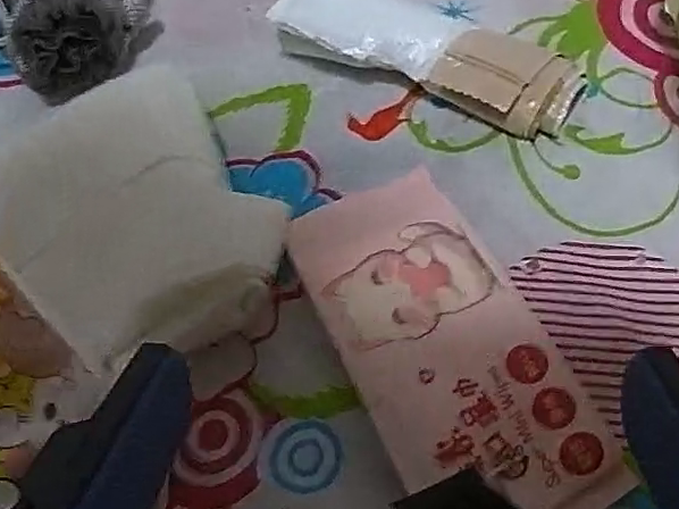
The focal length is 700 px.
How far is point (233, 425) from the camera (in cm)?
14.0
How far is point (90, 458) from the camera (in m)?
0.081
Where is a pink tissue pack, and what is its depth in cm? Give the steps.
Location: (451, 360)
Endpoints: (369, 412), (537, 321)
Size in the image = √((537 - 369)² + (412 - 321)²) = 191 px
Actual size ≈ 3.9 cm
Depth = focal length · actual size / size in the image = 700 · 3.9 / 191 = 14.3 cm
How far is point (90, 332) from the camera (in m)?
0.126
